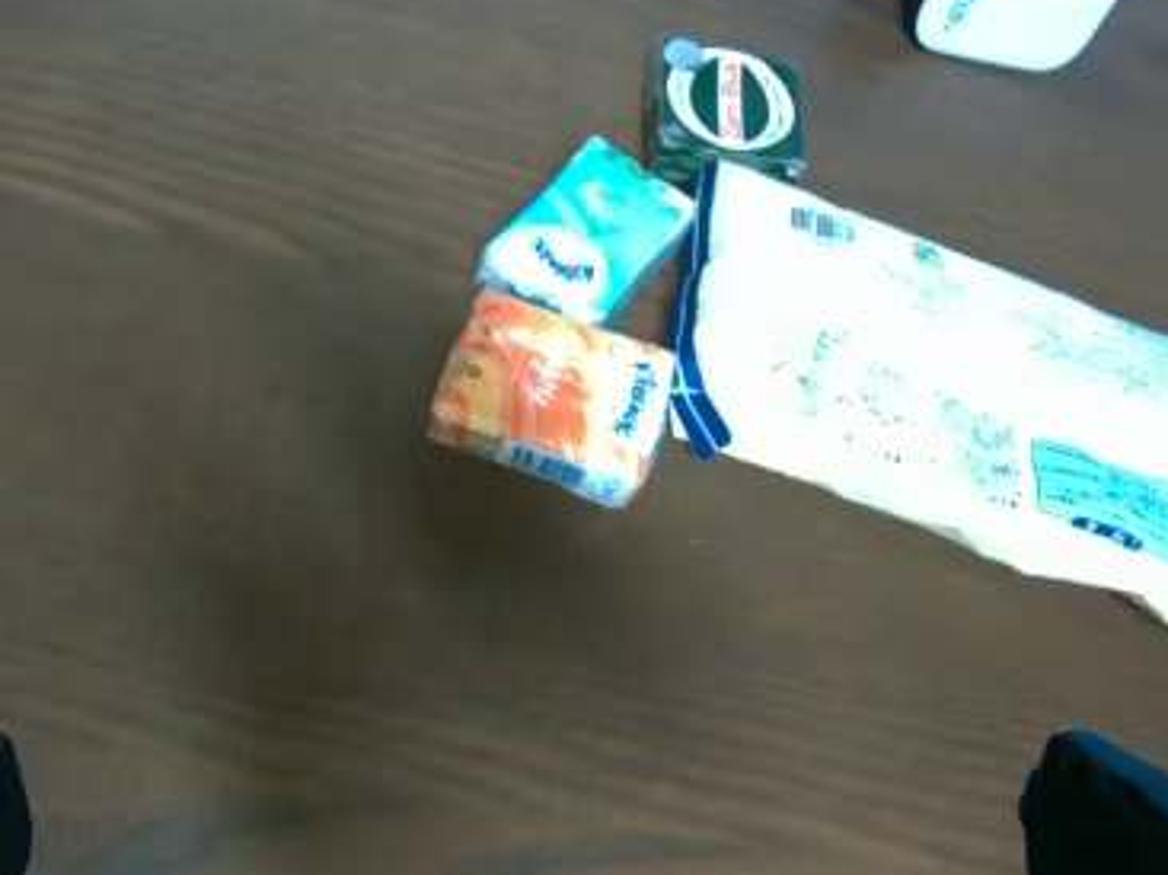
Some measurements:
Sweeping your gaze from the left side of the picture, which of the light-blue packet at (579, 250) or the small barcode at (818, 221) would you notice later?
[A] the light-blue packet [B] the small barcode
B
Assuming x increases rightward, does the small barcode at (818, 221) have a larger x-coordinate than the image's centre pixel?
[A] no [B] yes
B
